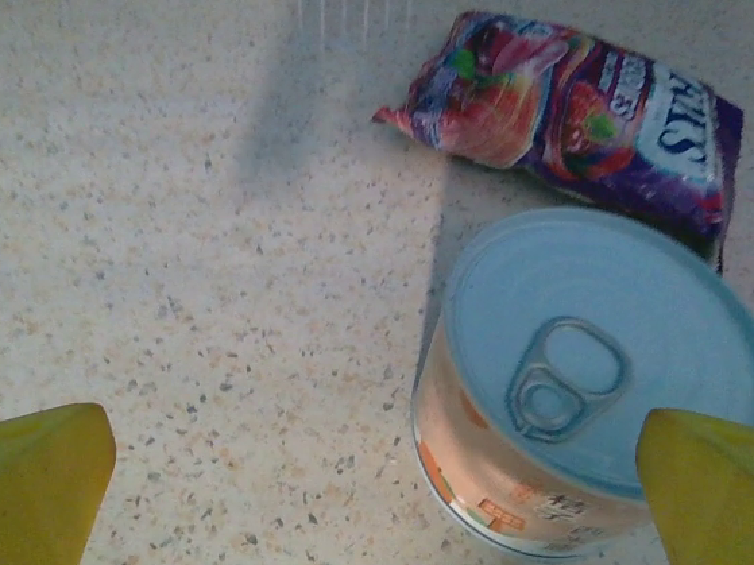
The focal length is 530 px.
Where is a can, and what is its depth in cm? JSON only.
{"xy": [583, 322], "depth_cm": 12.2}
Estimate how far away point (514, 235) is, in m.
0.138
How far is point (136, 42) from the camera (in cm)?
30.4
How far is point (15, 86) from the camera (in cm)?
27.2
